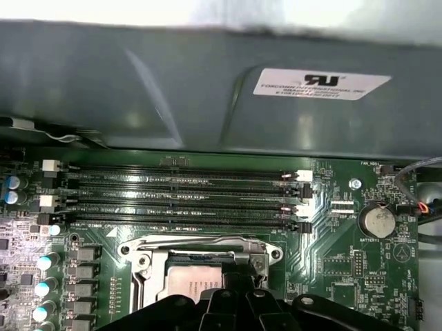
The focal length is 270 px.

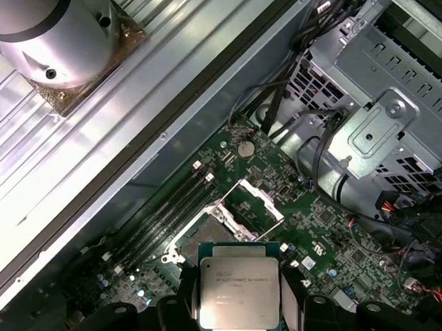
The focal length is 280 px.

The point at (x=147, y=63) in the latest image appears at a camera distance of 0.378 m.
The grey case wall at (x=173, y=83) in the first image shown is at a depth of 0.073 m.
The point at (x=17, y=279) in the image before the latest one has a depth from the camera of 0.165 m.
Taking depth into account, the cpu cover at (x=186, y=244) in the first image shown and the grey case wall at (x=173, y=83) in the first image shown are 0.119 m apart.
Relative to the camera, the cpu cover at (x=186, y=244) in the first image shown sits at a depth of 0.169 m.
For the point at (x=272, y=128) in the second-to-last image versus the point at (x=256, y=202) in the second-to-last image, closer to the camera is the point at (x=272, y=128) in the second-to-last image.
